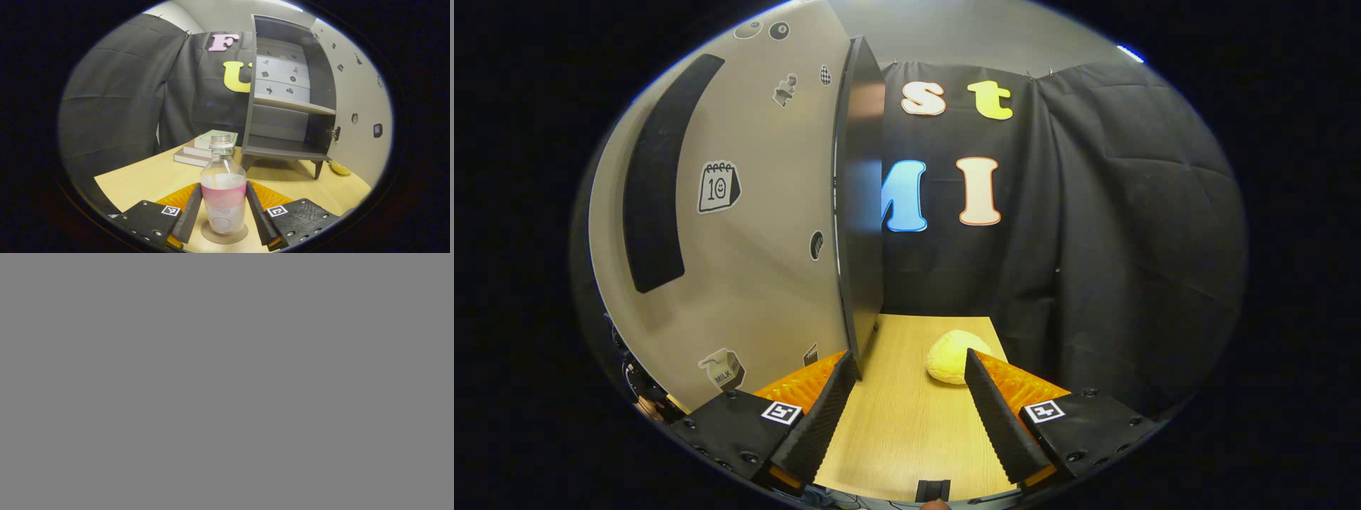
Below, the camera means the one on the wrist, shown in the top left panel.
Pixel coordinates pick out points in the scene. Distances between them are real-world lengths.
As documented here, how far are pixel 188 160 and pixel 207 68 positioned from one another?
2.803ft

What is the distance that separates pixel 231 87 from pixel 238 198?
0.848 m

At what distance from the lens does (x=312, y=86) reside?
0.495 meters

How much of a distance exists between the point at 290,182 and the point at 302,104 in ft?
1.187

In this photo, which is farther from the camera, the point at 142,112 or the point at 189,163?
the point at 142,112

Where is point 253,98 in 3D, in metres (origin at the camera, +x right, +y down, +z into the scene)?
(0.095, -0.109, 0.343)

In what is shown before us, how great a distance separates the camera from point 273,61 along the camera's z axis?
580mm

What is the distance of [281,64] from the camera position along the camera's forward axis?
0.567 m

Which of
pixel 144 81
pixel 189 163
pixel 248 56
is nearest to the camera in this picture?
pixel 189 163

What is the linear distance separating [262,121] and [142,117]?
0.884 m

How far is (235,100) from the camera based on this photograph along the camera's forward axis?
0.836 meters

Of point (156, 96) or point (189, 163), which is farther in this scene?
point (156, 96)

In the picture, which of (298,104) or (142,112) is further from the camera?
(142,112)

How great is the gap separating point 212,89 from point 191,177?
0.744m

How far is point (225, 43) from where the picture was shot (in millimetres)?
826

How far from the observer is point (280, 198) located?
0.274ft

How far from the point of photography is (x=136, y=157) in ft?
2.249

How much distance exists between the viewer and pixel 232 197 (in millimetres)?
105

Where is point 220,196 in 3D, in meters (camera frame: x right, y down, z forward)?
(-0.004, 0.088, 0.104)

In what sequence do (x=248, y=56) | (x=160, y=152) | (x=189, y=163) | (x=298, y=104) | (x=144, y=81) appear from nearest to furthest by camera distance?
1. (x=298, y=104)
2. (x=189, y=163)
3. (x=144, y=81)
4. (x=248, y=56)
5. (x=160, y=152)

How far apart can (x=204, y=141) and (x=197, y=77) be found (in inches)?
27.94

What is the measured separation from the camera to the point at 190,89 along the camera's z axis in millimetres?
889

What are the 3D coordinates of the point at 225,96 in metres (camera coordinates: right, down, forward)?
(0.013, -0.282, 0.849)
